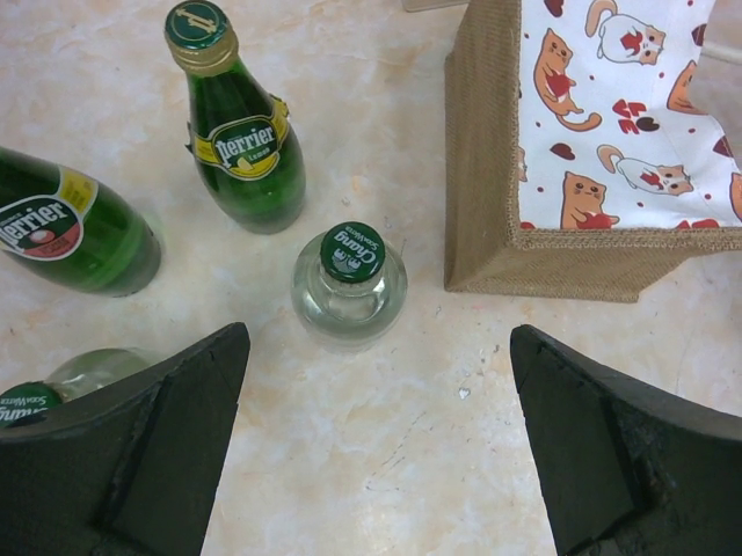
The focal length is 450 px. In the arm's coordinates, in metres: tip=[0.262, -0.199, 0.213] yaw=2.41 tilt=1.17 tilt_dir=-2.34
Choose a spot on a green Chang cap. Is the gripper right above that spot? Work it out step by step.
Green Chang cap: pixel (351, 251)
Spot straight below the gripper: (365, 381)
Error right in the image ≈ -0.010 m
Error up in the image ≈ 0.039 m
Image right, in the arm's axes = (cos(yaw), sin(yaw)) = (cos(2.41), sin(2.41)) = (-0.744, 0.668)
Image up, in the arm's axes = (-sin(yaw), cos(yaw)) = (-0.668, -0.744)
Move = error right × image right + error up × image up = -0.010 × (-0.744, 0.668) + 0.039 × (-0.668, -0.744) = (-0.019, -0.036) m
Goal = tip + move = (0.262, -0.199) + (-0.019, -0.036) = (0.243, -0.235) m
Length of the move = √((-0.019)² + (-0.036)²) = 0.041 m
Lined up (within 0.02 m)? 0.041 ≥ 0.02, so no
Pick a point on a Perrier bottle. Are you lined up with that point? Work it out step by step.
Perrier bottle: pixel (246, 150)
Spot straight below the gripper: (365, 381)
Error right in the image ≈ -0.068 m
Error up in the image ≈ 0.112 m
Image right, in the arm's axes = (cos(yaw), sin(yaw)) = (cos(2.41), sin(2.41)) = (-0.744, 0.668)
Image up, in the arm's axes = (-sin(yaw), cos(yaw)) = (-0.668, -0.744)
Move = error right × image right + error up × image up = -0.068 × (-0.744, 0.668) + 0.112 × (-0.668, -0.744) = (-0.024, -0.129) m
Goal = tip + move = (0.262, -0.199) + (-0.024, -0.129) = (0.238, -0.328) m
Length of the move = √((-0.024)² + (-0.129)²) = 0.131 m
Lined up (within 0.02 m)? 0.131 ≥ 0.02, so no
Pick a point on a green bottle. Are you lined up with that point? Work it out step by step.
Green bottle: pixel (67, 228)
Spot straight below the gripper: (365, 381)
Error right in the image ≈ -0.160 m
Error up in the image ≈ 0.069 m
Image right, in the arm's axes = (cos(yaw), sin(yaw)) = (cos(2.41), sin(2.41)) = (-0.744, 0.668)
Image up, in the arm's axes = (-sin(yaw), cos(yaw)) = (-0.668, -0.744)
Move = error right × image right + error up × image up = -0.160 × (-0.744, 0.668) + 0.069 × (-0.668, -0.744) = (0.073, -0.158) m
Goal = tip + move = (0.262, -0.199) + (0.073, -0.158) = (0.335, -0.357) m
Length of the move = √(0.073² + (-0.158)²) = 0.174 m
Lined up (within 0.02 m)? 0.174 ≥ 0.02, so no
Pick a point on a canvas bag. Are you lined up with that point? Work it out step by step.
Canvas bag: pixel (647, 161)
Spot straight below the gripper: (365, 381)
Error right in the image ≈ 0.174 m
Error up in the image ≈ 0.128 m
Image right, in the arm's axes = (cos(yaw), sin(yaw)) = (cos(2.41), sin(2.41)) = (-0.744, 0.668)
Image up, in the arm's axes = (-sin(yaw), cos(yaw)) = (-0.668, -0.744)
Move = error right × image right + error up × image up = 0.174 × (-0.744, 0.668) + 0.128 × (-0.668, -0.744) = (-0.215, 0.021) m
Goal = tip + move = (0.262, -0.199) + (-0.215, 0.021) = (0.047, -0.178) m
Length of the move = √((-0.215)² + 0.021²) = 0.216 m
Lined up (within 0.02 m)? 0.216 ≥ 0.02, so no
